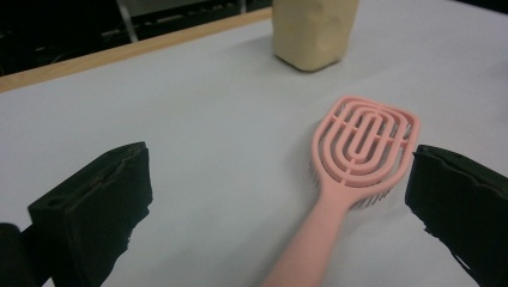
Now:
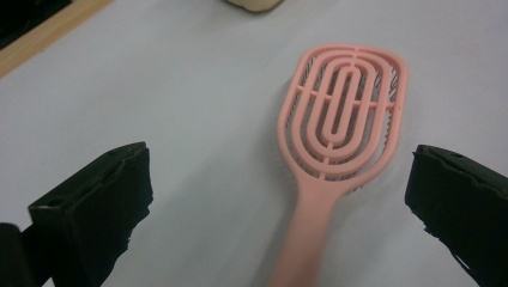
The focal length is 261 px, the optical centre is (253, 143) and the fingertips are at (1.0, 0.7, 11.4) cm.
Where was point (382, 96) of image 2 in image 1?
[398, 135]
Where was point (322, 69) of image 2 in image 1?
[352, 111]
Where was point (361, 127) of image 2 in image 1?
[379, 152]
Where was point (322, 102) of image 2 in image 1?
[350, 131]
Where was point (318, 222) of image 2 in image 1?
[334, 218]
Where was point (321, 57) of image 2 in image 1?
[352, 103]
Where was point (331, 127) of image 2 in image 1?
[355, 148]
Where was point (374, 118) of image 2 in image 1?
[390, 149]
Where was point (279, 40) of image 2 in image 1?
[318, 92]
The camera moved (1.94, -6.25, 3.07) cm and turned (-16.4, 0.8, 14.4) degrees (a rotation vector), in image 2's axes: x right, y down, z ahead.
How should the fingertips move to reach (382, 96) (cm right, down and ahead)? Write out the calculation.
Same point in image 1: (398, 135)
Lens distortion: small
Without the rotation = (398, 135) rotated by (16.4, -0.8, -14.4) degrees = (387, 20)
Disparity in y = 20 − 96 = -76 px
Pixels from centre = 20 − 143 = -123 px
Depth = (focal length × move down − pixels from centre × move ahead) ÷ disparity = (261 × (-6.25) − (-123) × 3.07) ÷ (-76) = (-1631.25 − (-377.61)) ÷ (-76) = -1253.64 ÷ (-76) = 16.5 cm
Right of the camera = (x − centre x) × depth ÷ focal length = (382 − 253) × 16.5 ÷ 261 = 8.2 cm
Down from the camera = (y − centre y) × depth ÷ focal length = (96 − 143) × 16.5 ÷ 261 = -3.0 cm
Offset = (right, down, depth) − fingertips = (8.2, -3.0, 16.5) − (1.0, 0.7, 11.4) = (7.2, -3.7, 5.1) cm
Between the fingers? no
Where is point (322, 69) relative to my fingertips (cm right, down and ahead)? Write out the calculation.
Same point in image 1: (352, 111)
Lens distortion: small
Without the rotation = (352, 111) rotated by (16.4, -0.8, -14.4) degrees = (335, 5)
Disparity in y = 5 − 69 = -64 px
Pixels from centre = 5 − 143 = -138 px
Depth = (focal length × move down − pixels from centre × move ahead) ÷ disparity = (261 × (-6.25) − (-138) × 3.07) ÷ (-64) = (-1631.25 − (-423.66)) ÷ (-64) = -1207.59 ÷ (-64) = 18.9 cm
Right of the camera = (x − centre x) × depth ÷ focal length = (322 − 253) × 18.9 ÷ 261 = 5.0 cm
Down from the camera = (y − centre y) × depth ÷ focal length = (69 − 143) × 18.9 ÷ 261 = -5.4 cm
Offset = (right, down, depth) − fingertips = (5.0, -5.4, 18.9) − (1.0, 0.7, 11.4) = (4.0, -6.1, 7.5) cm
Between the fingers? no
